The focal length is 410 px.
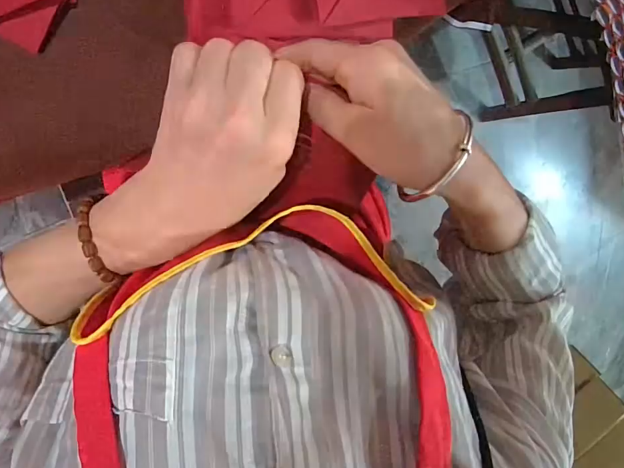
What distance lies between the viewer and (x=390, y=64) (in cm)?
18.2

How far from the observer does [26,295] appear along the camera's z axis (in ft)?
0.708

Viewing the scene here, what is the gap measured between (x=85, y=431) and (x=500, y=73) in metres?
0.993

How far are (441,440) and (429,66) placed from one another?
91.6 centimetres

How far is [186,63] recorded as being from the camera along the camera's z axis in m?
0.185

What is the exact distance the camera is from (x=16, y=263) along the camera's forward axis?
216mm

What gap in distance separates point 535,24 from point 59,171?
1095 millimetres

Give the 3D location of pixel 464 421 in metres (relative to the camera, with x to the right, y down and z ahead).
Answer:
(0.088, 0.097, 0.192)

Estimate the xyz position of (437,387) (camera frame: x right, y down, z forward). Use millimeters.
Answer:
(66, 73, 185)

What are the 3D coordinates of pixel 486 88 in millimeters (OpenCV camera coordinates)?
(488, -360, 971)

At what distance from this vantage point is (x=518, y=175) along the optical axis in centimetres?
111.7

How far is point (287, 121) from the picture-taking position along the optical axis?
7.41 inches

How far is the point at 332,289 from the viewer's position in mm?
210

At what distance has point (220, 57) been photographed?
18.4 centimetres

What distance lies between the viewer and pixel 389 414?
184 millimetres
